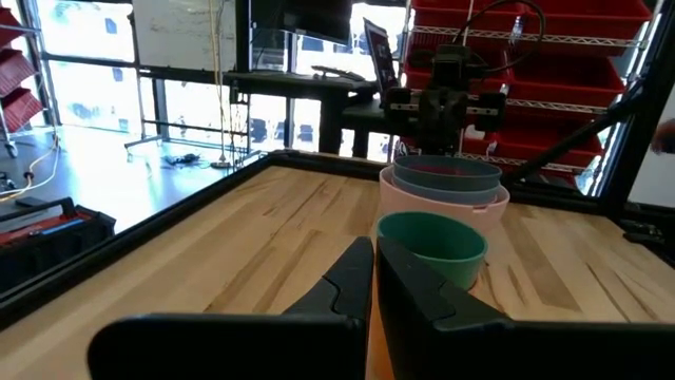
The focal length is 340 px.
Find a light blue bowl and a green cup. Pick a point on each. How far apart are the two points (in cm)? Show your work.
Light blue bowl: at (475, 198), depth ≈ 42.6 cm
Green cup: at (444, 242), depth ≈ 26.3 cm
Offset across the image ≈ 9.3 cm
Depth offset = 42.6 - 26.3 = 16.3 cm
Distance = √(offset across the image² + depth offset²) = √(9.3² + 16.3²) = 18.8 cm
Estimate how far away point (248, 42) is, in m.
1.18
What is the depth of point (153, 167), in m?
2.95
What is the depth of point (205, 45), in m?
2.94
